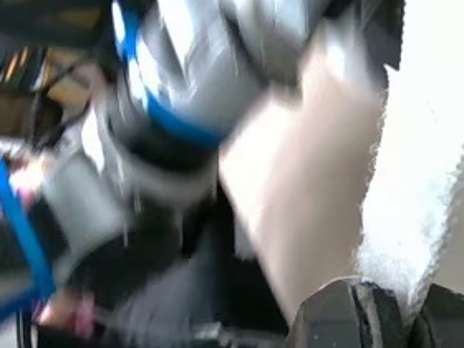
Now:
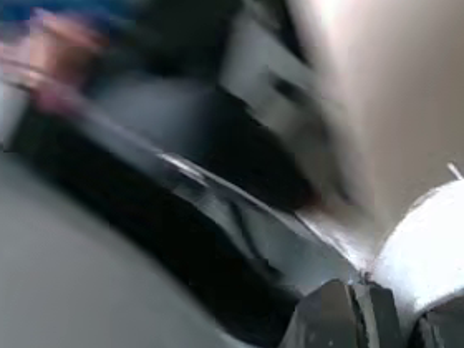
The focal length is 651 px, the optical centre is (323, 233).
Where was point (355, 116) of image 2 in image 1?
[290, 299]
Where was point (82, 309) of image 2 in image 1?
out of view
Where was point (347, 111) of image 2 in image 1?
[284, 295]
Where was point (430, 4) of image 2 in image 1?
[318, 186]
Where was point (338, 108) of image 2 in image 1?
[277, 293]
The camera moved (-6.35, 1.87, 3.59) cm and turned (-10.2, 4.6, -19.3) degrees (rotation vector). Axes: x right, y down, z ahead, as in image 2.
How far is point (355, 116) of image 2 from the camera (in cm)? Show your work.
Same point in image 1: (290, 299)
Lens distortion: small
Without the rotation = (290, 299) rotated by (10.2, -4.6, 19.3) degrees = (237, 161)
Disparity in x = 237 - 355 = -118 px
Pixels from centre = 237 - 323 = -86 px
Depth = (focal length * move right - pixels from centre * move ahead) / disparity = (651 * (-6.35) - (-86) * 3.59) / (-118) = (-4133.85 - (-308.74)) / (-118) = -3825.11 / (-118) = 32.4 cm
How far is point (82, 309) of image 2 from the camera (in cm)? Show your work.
Same point in image 1: out of view, so can't triangulate
Depth: about 21.8 cm
